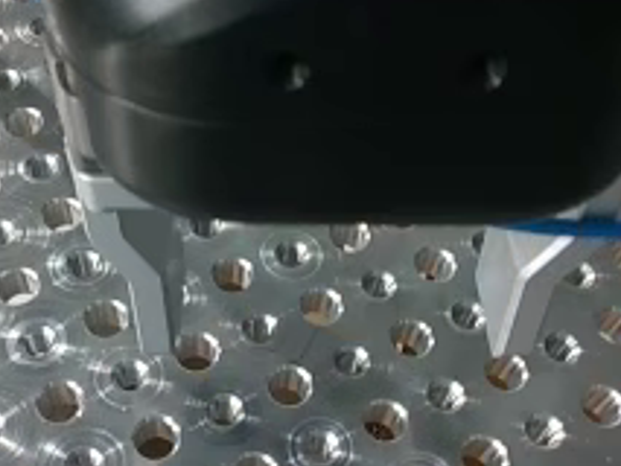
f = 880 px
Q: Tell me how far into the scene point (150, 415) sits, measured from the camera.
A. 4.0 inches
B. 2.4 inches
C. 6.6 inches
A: C
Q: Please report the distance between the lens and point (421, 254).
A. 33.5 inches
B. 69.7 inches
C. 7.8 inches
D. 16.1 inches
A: C
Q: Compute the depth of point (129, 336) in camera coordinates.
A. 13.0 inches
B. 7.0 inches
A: B
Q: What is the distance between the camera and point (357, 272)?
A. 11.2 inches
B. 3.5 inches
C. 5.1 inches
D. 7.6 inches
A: D
